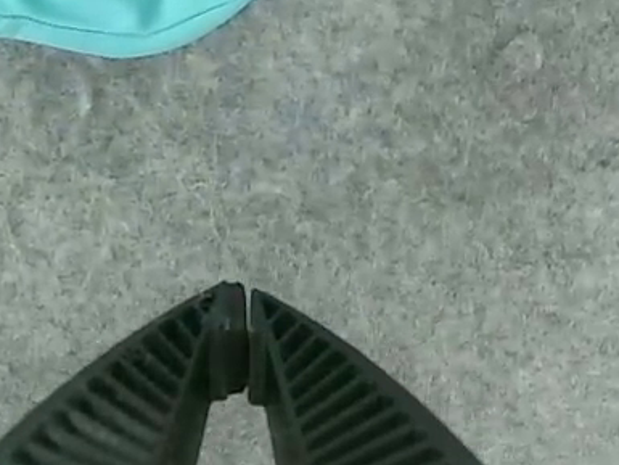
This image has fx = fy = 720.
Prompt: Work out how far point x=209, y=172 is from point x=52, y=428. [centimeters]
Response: Around 16.5 cm.

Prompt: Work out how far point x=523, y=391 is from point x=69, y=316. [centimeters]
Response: Around 17.5 cm.

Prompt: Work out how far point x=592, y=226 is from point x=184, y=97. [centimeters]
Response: Around 16.1 cm.

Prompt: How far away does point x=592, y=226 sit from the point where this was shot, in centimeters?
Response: I'd say 27.9 cm.

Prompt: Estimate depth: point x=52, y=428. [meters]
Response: It's about 0.094 m away.

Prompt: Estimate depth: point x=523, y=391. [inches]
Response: I'd say 11.5 in.

